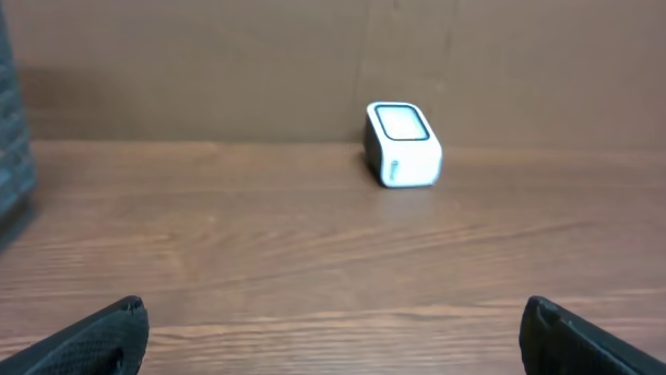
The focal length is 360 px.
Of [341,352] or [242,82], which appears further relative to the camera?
[242,82]

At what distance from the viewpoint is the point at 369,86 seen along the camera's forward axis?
605 mm

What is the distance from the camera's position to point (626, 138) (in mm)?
737

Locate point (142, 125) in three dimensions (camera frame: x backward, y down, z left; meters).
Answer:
(-0.582, -0.103, 0.316)

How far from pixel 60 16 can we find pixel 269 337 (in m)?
0.54

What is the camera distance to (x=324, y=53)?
0.57m

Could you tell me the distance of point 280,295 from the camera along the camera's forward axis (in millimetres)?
319

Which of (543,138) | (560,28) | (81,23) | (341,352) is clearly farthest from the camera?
(543,138)

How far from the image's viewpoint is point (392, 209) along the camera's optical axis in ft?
1.52

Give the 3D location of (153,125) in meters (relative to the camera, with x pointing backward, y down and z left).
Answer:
(-0.585, -0.104, 0.299)

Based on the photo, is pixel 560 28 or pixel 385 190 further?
pixel 560 28

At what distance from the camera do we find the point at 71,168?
0.48 meters

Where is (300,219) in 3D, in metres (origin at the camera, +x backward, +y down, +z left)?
(-0.425, 0.038, 0.038)

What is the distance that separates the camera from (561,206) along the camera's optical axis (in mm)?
508

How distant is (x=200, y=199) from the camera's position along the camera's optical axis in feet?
1.45

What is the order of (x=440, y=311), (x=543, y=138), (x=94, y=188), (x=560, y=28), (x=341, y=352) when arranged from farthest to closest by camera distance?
(x=543, y=138), (x=560, y=28), (x=94, y=188), (x=440, y=311), (x=341, y=352)

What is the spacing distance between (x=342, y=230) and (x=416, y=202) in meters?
0.13

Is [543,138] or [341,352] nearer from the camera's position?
[341,352]

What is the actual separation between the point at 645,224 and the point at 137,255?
2.085 ft

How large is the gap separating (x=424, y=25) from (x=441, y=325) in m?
0.46

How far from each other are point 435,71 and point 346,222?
340 mm

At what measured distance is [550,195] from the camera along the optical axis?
536 mm

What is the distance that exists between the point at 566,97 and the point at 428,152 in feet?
1.22
